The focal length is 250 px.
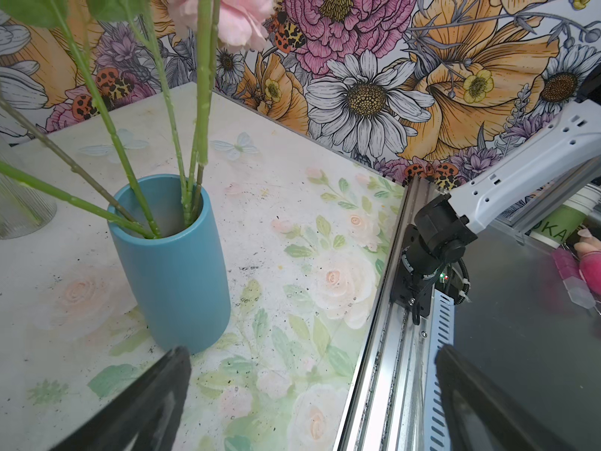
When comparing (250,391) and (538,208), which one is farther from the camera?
(538,208)

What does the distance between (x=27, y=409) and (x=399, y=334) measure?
0.461 meters

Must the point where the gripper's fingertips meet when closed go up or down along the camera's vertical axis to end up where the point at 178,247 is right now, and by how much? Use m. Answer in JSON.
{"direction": "up", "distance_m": 0.033}

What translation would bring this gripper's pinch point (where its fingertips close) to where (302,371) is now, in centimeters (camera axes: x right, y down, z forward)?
(-0.3, 13.7, 25.3)

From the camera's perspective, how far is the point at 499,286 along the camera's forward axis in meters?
0.509

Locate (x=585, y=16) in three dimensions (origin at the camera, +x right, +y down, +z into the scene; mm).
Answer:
(499, -342, 404)

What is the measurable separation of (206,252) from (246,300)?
0.190 m

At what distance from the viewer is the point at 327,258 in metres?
0.472

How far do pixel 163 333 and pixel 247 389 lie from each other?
122mm

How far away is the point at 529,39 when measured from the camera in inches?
17.80

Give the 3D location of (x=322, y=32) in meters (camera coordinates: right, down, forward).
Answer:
(0.055, -0.450, 0.615)

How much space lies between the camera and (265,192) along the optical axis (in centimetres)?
55.0

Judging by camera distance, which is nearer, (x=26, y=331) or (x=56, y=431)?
(x=56, y=431)

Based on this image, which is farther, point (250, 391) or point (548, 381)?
point (548, 381)

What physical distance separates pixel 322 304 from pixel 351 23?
0.592 metres

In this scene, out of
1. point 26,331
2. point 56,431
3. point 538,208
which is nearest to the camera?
point 56,431

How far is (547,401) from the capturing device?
0.381 meters

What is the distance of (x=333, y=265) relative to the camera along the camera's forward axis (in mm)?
467

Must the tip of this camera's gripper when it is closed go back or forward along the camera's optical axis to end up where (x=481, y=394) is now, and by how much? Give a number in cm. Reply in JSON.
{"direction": "back", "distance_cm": 2.6}

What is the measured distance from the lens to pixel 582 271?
0.545 meters

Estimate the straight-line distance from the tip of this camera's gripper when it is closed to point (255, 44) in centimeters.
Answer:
20.2

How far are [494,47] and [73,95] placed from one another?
34.93 inches

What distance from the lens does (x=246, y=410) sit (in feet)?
1.032

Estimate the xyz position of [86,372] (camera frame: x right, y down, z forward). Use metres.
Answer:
(-0.245, 0.158, 0.311)

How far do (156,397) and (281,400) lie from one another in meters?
0.292

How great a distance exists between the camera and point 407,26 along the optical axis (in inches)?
20.83

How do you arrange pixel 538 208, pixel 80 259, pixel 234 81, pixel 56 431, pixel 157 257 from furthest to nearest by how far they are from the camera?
1. pixel 234 81
2. pixel 538 208
3. pixel 80 259
4. pixel 56 431
5. pixel 157 257
